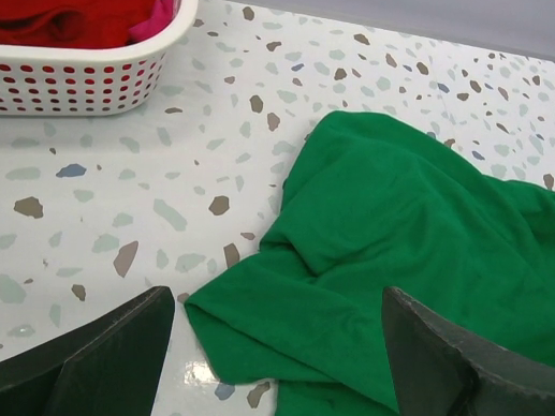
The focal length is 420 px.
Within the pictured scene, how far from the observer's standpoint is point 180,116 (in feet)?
1.180

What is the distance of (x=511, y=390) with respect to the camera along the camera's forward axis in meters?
0.058

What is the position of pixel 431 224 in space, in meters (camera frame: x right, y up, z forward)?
(0.118, -0.013, 0.314)

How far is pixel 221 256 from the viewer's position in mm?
311

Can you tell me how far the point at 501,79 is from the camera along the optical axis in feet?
1.658

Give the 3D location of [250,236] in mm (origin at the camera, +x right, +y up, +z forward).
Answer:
(-20, -22, 324)

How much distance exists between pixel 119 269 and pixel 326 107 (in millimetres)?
240

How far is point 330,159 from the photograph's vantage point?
1.114ft

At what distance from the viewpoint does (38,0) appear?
11.47 inches

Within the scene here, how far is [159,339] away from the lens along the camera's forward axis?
0.132 m

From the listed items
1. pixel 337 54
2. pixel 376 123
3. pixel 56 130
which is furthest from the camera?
pixel 337 54

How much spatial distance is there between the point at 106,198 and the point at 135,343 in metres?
0.219

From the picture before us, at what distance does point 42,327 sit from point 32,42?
185 mm

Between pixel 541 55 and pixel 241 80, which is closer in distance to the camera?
pixel 241 80

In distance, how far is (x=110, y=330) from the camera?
0.100 metres

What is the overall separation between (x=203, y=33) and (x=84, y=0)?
107 mm

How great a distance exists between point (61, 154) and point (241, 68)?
17.8 cm

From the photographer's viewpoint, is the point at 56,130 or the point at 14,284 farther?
the point at 56,130

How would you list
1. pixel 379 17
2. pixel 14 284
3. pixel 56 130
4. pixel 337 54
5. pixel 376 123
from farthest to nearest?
pixel 379 17
pixel 337 54
pixel 376 123
pixel 56 130
pixel 14 284

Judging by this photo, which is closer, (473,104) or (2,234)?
(2,234)

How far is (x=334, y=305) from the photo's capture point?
282mm

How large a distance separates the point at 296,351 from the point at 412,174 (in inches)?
6.53

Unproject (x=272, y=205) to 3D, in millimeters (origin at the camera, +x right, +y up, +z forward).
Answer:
(-4, 2, 342)
